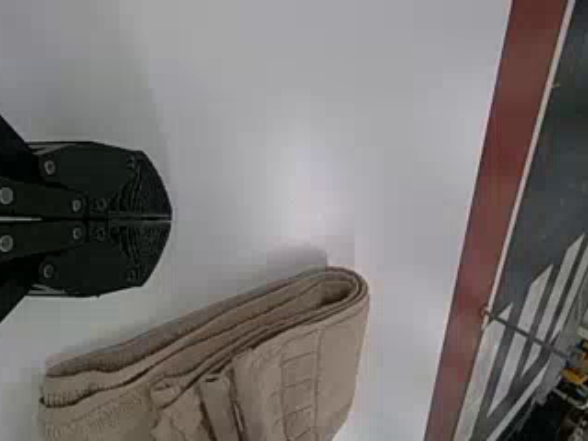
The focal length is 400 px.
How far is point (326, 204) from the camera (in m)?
0.315
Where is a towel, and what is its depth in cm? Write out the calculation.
Location: (300, 366)
Opposite edges: (81, 353), (359, 353)
Size in the image = 359 − 81 = 278 px
True size ≈ 20.4 cm
Depth = focal length × true size ÷ size in the image = 400 × 20.4 ÷ 278 = 29.4 cm
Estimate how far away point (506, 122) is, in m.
2.343
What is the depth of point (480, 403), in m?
4.697
